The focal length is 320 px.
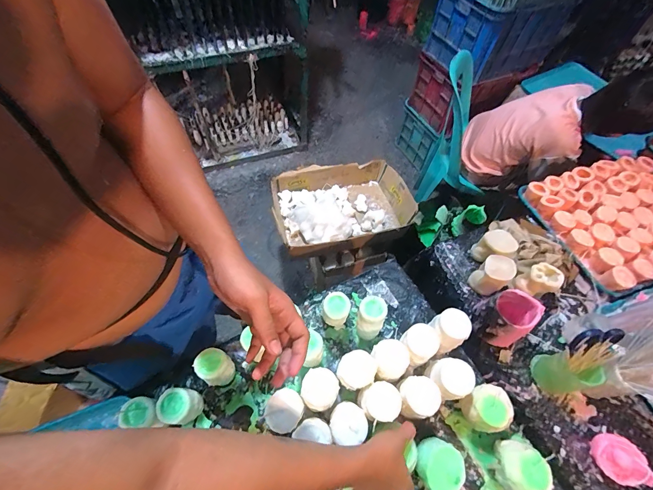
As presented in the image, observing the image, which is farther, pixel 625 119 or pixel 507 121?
pixel 507 121

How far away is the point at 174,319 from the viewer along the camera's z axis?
516 mm

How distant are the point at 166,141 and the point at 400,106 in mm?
1636

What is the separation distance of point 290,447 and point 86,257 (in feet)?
1.028

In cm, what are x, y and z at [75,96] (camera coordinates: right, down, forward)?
(-20.2, -12.0, 25.4)

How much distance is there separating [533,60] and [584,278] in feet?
3.779

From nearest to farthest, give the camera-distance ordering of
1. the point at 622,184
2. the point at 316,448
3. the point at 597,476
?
the point at 316,448 < the point at 597,476 < the point at 622,184

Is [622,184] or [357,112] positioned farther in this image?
[357,112]

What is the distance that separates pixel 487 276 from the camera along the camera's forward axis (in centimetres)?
67.3

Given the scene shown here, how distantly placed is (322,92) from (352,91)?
7.48 inches

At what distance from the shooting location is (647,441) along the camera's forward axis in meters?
0.587

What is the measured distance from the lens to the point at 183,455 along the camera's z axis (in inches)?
12.36

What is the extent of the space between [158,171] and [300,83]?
4.945 ft

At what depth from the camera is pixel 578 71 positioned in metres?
1.424

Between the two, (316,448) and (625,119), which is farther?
(625,119)

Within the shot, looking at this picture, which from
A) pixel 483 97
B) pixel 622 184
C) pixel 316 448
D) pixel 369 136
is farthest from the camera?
pixel 369 136

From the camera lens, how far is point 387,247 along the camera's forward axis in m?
1.157

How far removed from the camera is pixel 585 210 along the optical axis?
0.806m

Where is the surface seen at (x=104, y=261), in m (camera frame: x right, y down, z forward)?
(-0.230, 0.017, 0.327)

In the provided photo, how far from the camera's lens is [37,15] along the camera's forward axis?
0.693 feet

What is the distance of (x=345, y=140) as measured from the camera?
189.2 cm

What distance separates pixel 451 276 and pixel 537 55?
128.4cm

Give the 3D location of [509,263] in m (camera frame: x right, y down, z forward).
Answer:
(0.396, 0.039, 0.685)
